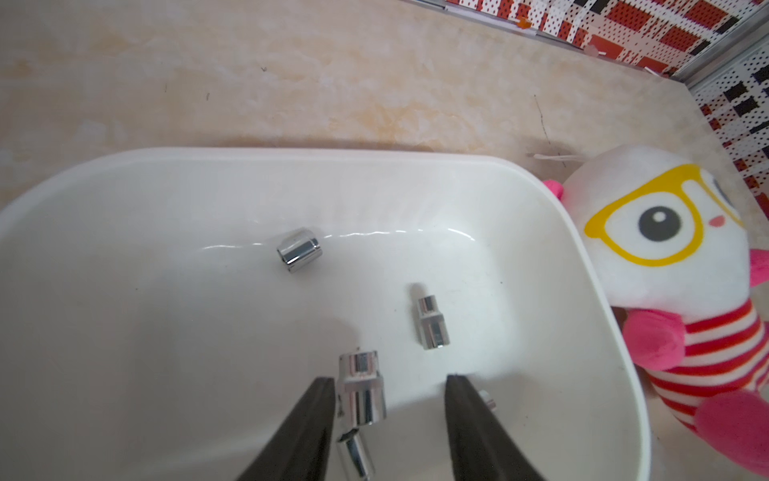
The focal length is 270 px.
In this picture, the stepped socket at column 433, row 323 is left of the gripper or right? right
In this picture, the storage box at column 208, row 187 is left of the gripper or right? left
In this picture, the stubby socket at column 298, row 249 is left of the gripper or right? left
In this picture, the slim socket at column 355, row 454 is left of the gripper or right? left
